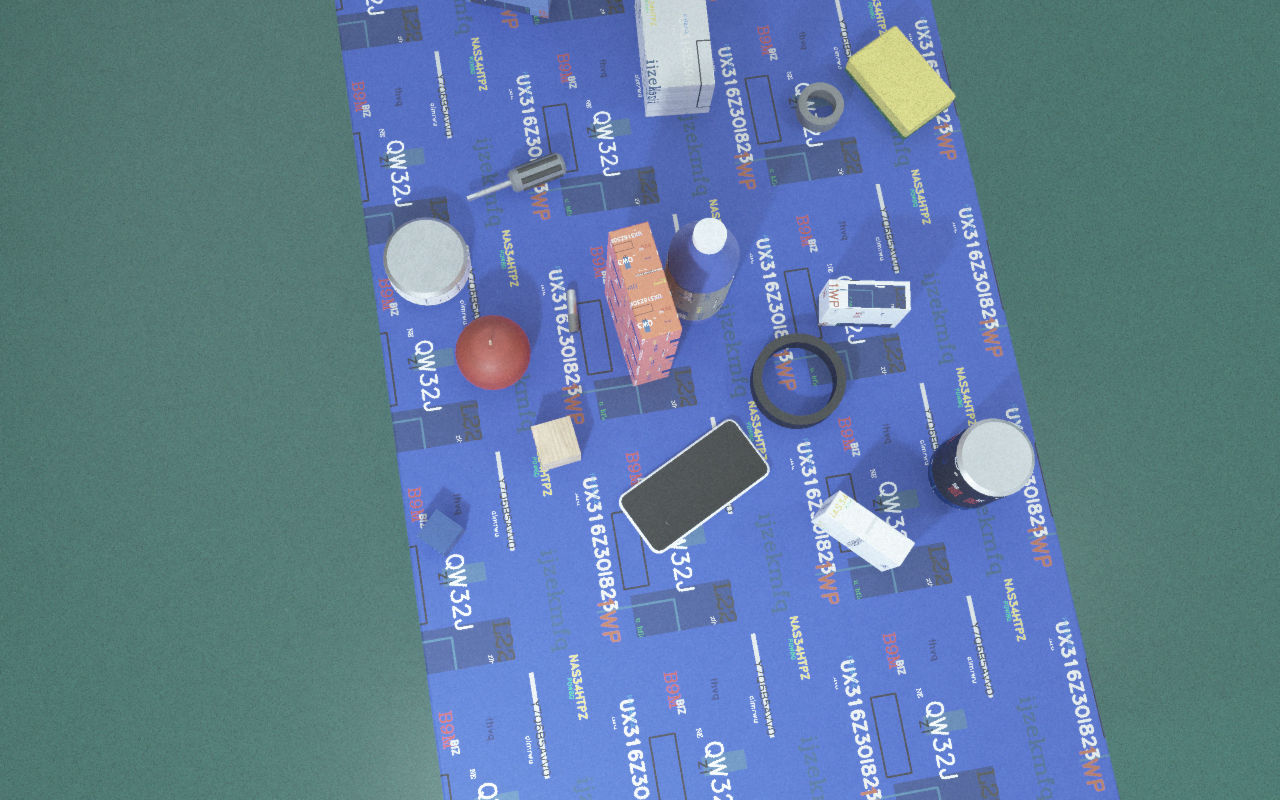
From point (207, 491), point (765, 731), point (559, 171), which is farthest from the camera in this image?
point (207, 491)

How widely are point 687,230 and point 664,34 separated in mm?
250

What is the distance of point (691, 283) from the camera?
3.924ft

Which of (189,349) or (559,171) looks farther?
(189,349)

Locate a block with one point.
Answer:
(441, 533)

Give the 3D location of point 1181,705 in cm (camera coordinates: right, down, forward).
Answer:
(91.0, 51.4, 216.0)

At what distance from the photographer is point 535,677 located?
48.99 inches

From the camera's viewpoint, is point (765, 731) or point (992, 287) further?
point (992, 287)

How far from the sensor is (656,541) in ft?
4.162

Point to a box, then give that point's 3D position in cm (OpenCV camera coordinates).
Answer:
(863, 303), at (22.0, -9.5, 126.5)

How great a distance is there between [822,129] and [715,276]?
0.279 meters

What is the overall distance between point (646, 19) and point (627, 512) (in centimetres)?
50.4

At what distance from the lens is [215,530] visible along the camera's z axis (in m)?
2.147

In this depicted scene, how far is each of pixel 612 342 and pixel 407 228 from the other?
0.776 feet

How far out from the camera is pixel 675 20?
1318 mm

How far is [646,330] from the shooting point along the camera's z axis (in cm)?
112.7

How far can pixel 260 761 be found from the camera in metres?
2.074

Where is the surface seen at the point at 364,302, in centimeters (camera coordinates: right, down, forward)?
(-48.0, -17.0, 223.9)

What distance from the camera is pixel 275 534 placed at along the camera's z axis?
215.0 cm
